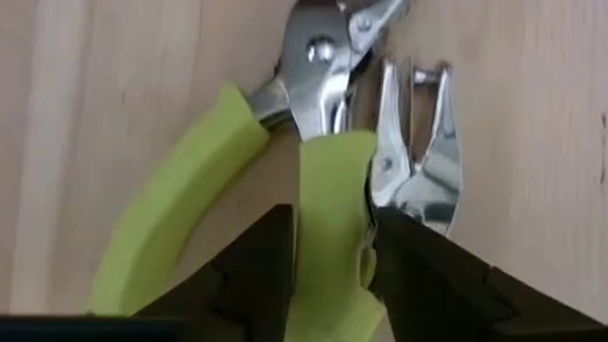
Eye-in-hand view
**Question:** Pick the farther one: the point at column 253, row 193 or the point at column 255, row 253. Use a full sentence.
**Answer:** In terms of distance to the camera, between the point at column 253, row 193 and the point at column 255, row 253 the larger belongs to the point at column 253, row 193.

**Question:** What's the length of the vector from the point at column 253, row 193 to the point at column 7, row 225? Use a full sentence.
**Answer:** Going straight from the point at column 253, row 193 to the point at column 7, row 225 covers 69 mm.

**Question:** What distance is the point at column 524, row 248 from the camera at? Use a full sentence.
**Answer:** From the viewpoint of this photo, the point at column 524, row 248 is 135 mm away.

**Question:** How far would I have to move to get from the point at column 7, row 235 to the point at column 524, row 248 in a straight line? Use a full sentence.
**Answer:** Measured point to point, the point at column 7, row 235 and the point at column 524, row 248 are 146 mm apart.

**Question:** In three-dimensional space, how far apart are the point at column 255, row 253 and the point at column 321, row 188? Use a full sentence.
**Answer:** The 3D distance between the point at column 255, row 253 and the point at column 321, row 188 comes to 35 mm.

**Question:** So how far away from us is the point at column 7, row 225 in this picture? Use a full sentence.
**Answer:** The distance from the camera to the point at column 7, row 225 is 127 mm.

